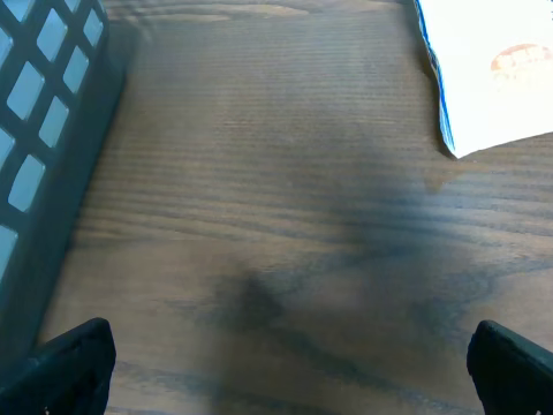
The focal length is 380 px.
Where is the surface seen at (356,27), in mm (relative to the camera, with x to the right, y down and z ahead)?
(56, -125, 257)

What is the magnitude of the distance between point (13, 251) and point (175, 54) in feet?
0.570

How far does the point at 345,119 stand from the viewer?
0.737 ft

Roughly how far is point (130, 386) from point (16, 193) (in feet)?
0.340

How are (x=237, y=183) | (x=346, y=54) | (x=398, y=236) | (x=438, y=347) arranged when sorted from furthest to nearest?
1. (x=346, y=54)
2. (x=237, y=183)
3. (x=398, y=236)
4. (x=438, y=347)

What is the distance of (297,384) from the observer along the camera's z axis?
6.60 inches

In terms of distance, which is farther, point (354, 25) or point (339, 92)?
point (354, 25)

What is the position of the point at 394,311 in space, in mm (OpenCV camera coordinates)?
(56, 49, 174)

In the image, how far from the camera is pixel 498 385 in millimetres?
80

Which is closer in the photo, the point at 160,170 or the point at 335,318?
the point at 335,318

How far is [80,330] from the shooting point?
9.0 cm

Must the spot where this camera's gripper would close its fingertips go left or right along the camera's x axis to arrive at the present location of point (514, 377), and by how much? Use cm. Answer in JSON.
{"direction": "right", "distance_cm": 4.7}

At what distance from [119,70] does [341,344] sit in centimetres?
22.3

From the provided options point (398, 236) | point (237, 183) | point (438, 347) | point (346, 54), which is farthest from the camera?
point (346, 54)

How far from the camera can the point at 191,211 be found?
21.5 cm

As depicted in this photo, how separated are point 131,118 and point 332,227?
0.511 ft

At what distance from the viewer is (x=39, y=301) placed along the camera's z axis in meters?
0.194

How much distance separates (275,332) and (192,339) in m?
0.041

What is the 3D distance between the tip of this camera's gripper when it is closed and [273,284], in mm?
94

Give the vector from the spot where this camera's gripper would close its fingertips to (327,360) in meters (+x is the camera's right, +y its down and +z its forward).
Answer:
(0.021, 0.036, 0.075)

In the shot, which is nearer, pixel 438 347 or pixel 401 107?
pixel 438 347

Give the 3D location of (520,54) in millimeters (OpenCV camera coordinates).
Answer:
(126, -79, 187)

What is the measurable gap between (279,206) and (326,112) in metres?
0.069

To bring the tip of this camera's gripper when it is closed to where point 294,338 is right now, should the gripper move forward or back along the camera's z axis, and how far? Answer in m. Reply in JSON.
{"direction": "forward", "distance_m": 0.081}

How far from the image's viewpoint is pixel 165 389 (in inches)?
6.95

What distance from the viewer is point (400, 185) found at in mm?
200

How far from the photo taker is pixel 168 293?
0.197 meters
